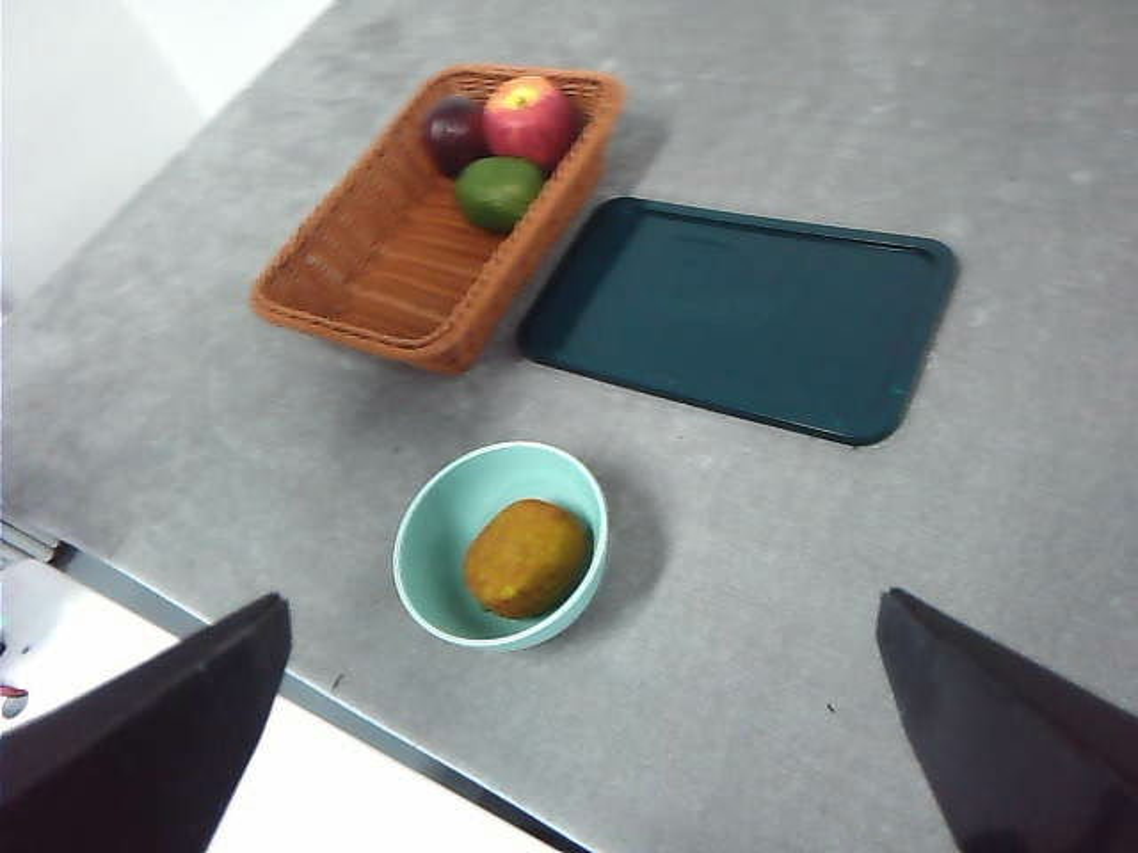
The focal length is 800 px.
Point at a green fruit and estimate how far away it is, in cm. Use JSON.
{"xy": [495, 187], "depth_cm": 59.1}
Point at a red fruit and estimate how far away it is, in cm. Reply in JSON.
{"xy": [530, 123], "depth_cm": 59.8}
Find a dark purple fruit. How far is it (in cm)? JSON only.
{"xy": [452, 125], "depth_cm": 63.1}
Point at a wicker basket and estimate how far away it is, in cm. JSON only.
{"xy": [384, 274], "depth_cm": 64.6}
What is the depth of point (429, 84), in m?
0.68
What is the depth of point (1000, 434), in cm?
44.9
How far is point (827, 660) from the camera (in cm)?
40.6
